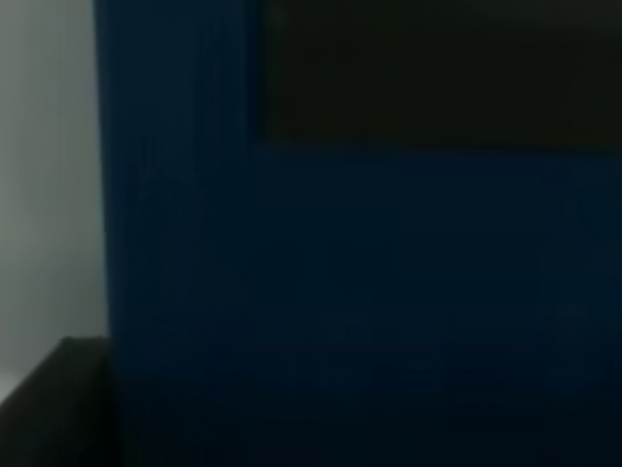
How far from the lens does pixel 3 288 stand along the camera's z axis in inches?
5.50

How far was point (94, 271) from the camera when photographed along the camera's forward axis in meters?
0.139

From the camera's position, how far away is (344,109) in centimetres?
9.8

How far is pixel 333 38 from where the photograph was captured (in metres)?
0.096

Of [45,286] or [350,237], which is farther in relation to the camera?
[45,286]

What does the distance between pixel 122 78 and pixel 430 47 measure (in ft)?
0.074

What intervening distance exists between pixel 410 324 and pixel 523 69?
0.071 feet

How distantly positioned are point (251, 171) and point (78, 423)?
2.5cm

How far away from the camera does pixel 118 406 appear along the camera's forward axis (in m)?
0.110

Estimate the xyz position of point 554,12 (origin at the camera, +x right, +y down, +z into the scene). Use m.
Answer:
(0.018, -0.016, 0.095)

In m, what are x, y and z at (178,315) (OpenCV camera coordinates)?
(-0.010, 0.006, 0.105)

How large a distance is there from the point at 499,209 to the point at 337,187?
0.012m

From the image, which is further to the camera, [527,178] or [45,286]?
[45,286]

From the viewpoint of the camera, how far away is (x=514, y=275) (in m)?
0.102

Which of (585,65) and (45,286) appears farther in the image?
(45,286)

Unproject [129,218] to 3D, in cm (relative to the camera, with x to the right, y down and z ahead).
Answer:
(-1.4, -0.1, 10.2)

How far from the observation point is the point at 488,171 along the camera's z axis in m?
0.099

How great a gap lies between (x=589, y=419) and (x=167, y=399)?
3.3 centimetres

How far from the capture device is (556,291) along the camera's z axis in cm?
10.2

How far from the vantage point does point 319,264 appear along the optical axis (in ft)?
0.336
